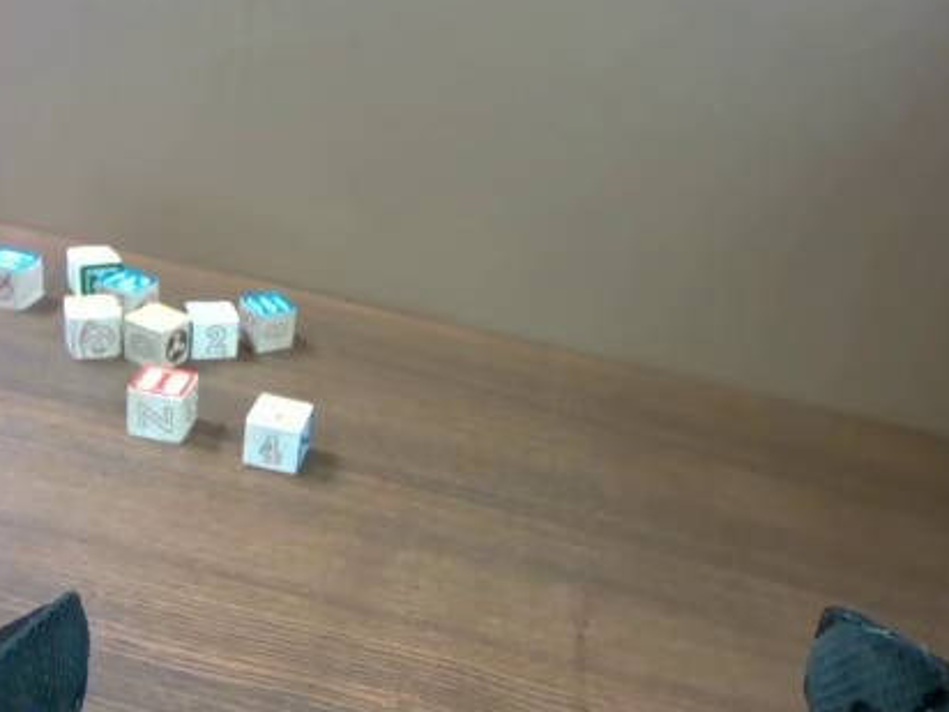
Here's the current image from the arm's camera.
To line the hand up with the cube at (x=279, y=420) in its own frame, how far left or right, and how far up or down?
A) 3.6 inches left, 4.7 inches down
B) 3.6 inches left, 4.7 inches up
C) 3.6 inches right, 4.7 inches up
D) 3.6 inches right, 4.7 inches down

A

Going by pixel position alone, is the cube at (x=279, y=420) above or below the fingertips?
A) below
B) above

B

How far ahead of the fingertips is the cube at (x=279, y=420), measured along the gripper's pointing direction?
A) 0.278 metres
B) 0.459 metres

A

